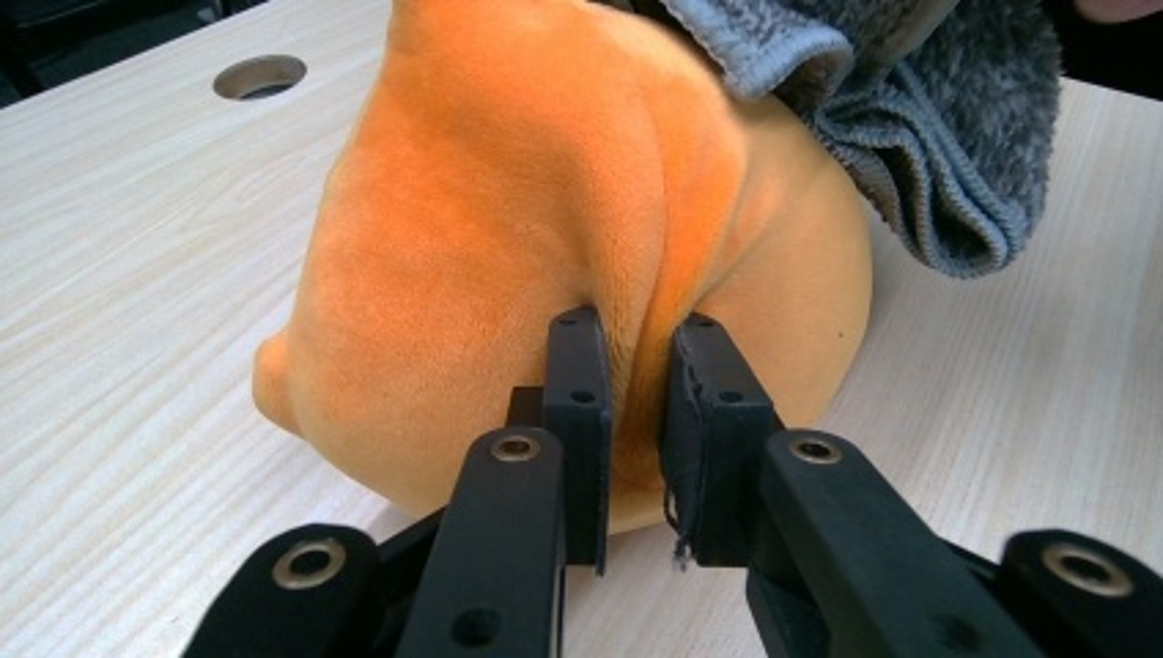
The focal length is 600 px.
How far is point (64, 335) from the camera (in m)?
0.214
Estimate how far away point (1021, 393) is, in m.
0.193
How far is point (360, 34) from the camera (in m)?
0.367
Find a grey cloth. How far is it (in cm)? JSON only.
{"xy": [917, 78], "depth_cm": 14.8}
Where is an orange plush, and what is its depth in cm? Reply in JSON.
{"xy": [558, 176], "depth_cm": 9.2}
